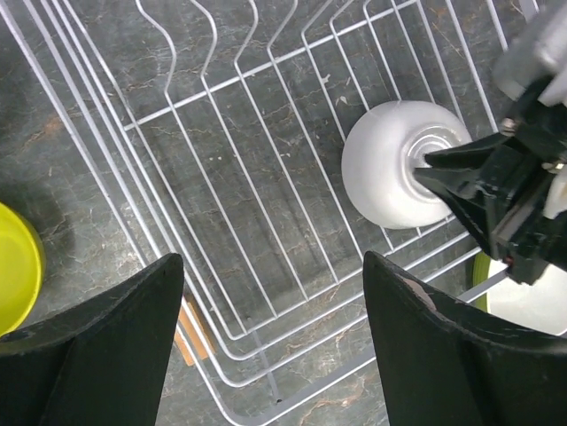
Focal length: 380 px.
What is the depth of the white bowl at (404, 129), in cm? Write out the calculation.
Actual size ≈ 10.2 cm
Opposite edges: (383, 227), (419, 101)
Apparent size = sqrt((419 - 383)^2 + (227 - 101)^2) = 131 px
Distance from the camera = focal length * actual size / apparent size = 380 * 10.2 / 131 = 29.6 cm
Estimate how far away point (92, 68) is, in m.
0.307
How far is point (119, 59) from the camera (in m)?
0.310
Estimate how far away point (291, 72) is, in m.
0.338
